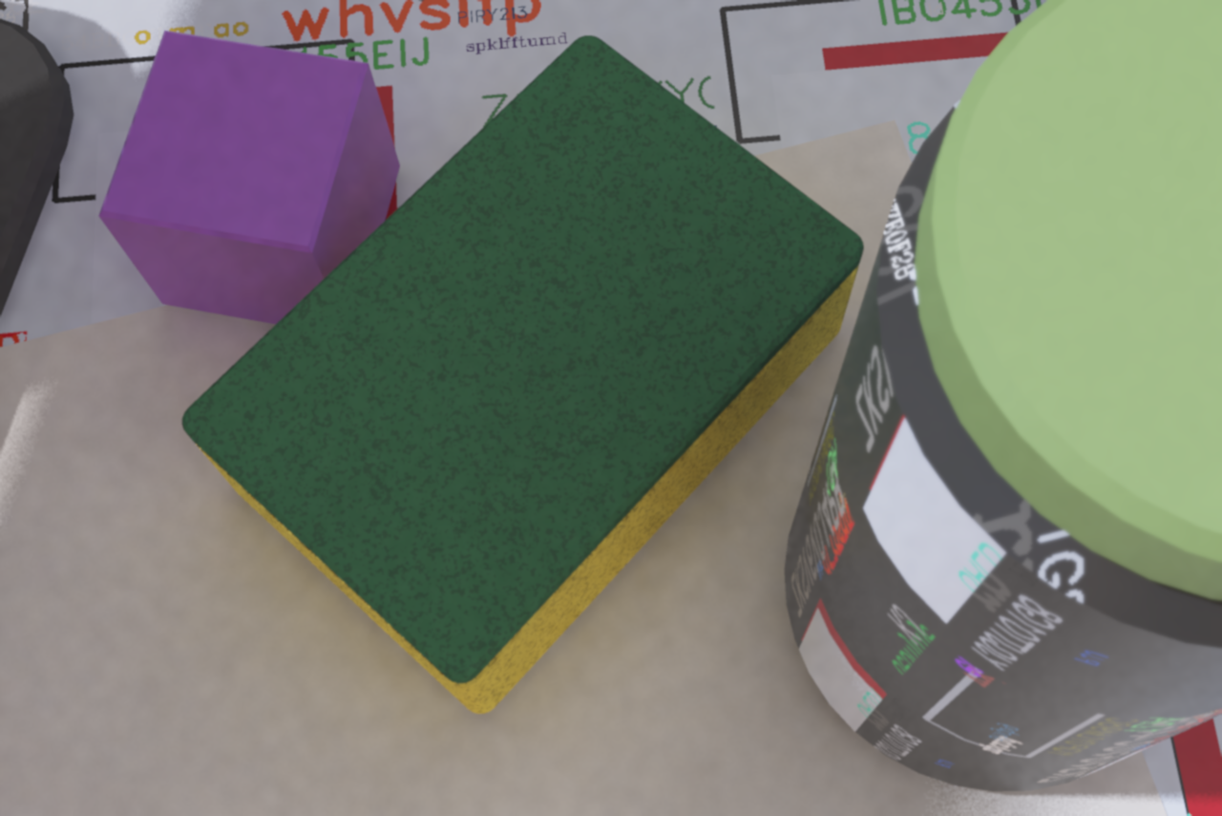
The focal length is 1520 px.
Need depth of the sponge at <530, 366> from the camera. Answer in centimeters.

27.4

Tell me how far it is between the sponge at <530, 366> and the block at <248, 174>. Answer in centimeters.

6.6

Guess how far the surface at <56, 158> is from the lens. Answer in centimeters.

33.1

How much farther from the viewer is the block at <248, 174> than the surface at <967, 744>? Answer in centimeters.

4.4

how far apart the surface at <967, 744> and the surface at <1005, 516>
Answer in centimeters.

9.2

Which sits in front relative to the camera, the surface at <1005, 516> or the surface at <411, 387>?

surface at <1005, 516>

What's the z-distance of the surface at <837, 527> from the camera? Answer in centimeters.

22.1

Tell me if the surface at <677, 506> is beyond 10 cm from the camera. Return a boolean.

true

